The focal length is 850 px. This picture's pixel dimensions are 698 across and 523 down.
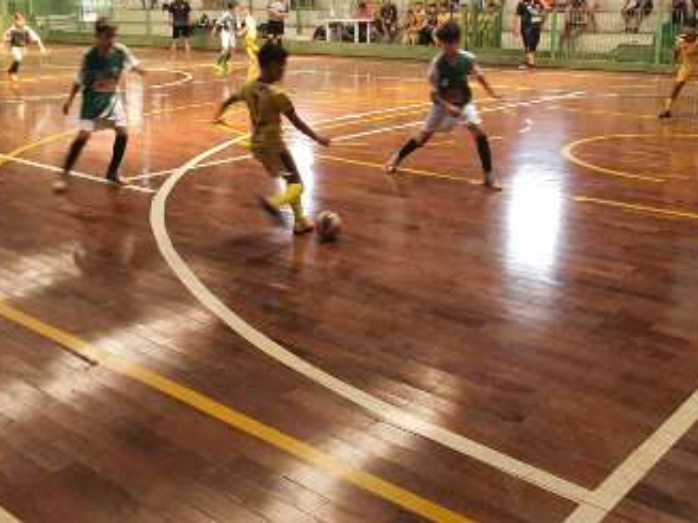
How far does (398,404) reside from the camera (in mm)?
4248

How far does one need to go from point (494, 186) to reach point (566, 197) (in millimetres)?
742

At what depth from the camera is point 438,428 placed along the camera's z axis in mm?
4052

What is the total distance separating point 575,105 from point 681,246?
864cm

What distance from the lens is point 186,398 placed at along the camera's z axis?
4.28 metres

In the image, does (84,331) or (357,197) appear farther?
(357,197)

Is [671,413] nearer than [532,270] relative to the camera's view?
Yes

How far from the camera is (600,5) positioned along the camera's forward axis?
2364 cm

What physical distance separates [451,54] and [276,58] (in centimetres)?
247

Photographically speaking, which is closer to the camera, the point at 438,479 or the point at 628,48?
the point at 438,479

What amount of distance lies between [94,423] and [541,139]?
8.66 m

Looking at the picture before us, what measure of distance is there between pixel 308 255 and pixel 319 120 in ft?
23.0

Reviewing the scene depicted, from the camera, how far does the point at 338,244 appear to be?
267 inches

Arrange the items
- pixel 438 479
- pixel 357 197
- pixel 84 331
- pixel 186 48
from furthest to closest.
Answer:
pixel 186 48
pixel 357 197
pixel 84 331
pixel 438 479

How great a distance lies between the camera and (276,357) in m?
4.73

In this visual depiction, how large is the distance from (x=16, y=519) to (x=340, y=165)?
687 cm

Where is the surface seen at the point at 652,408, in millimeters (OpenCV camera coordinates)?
(1456, 699, 4249)

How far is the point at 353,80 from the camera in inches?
768

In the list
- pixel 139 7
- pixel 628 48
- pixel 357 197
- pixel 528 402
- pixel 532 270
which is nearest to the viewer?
pixel 528 402

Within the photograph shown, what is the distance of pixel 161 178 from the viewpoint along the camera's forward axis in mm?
9097

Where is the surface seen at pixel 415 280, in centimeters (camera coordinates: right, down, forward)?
(46, 12, 598)

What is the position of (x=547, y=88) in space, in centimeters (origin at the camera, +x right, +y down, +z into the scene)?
(412, -361, 1763)

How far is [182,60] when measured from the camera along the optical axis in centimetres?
2515
